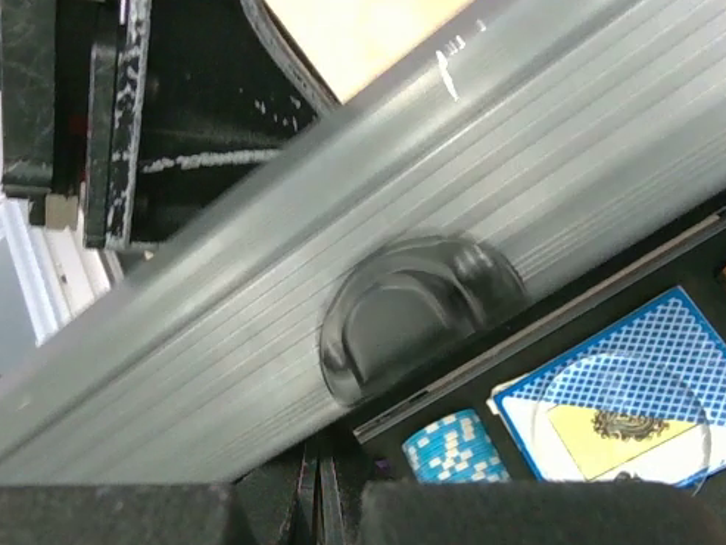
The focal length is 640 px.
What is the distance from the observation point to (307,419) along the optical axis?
0.10m

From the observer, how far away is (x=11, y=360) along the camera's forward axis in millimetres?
541

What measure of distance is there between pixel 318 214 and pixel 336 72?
371 mm

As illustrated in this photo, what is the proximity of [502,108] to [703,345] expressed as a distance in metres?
0.21

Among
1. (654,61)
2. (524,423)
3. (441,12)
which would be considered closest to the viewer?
(654,61)

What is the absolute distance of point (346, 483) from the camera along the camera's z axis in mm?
95

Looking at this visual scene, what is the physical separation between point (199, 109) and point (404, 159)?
2.80 inches

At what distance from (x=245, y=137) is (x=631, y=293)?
0.20m

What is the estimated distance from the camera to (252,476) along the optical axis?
9.5 centimetres

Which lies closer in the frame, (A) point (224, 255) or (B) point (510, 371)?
(A) point (224, 255)

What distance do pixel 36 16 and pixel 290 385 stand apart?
3.22 inches

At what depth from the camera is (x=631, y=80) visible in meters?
0.08

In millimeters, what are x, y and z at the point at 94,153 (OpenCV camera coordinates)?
(-55, -24, 128)

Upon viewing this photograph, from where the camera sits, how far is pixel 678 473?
247 millimetres

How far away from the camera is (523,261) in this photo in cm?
8.8

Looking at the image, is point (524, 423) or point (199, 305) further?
point (524, 423)

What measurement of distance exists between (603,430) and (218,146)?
0.20 meters

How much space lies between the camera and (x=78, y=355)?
0.11 meters

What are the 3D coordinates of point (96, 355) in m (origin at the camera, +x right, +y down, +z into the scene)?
(-0.044, 0.014, 0.104)

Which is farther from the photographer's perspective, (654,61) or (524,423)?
(524,423)

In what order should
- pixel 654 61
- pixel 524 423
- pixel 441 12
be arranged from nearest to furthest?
pixel 654 61 → pixel 524 423 → pixel 441 12

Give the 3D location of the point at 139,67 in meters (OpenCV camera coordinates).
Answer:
(-0.043, -0.039, 0.119)

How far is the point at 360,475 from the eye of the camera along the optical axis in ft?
0.32
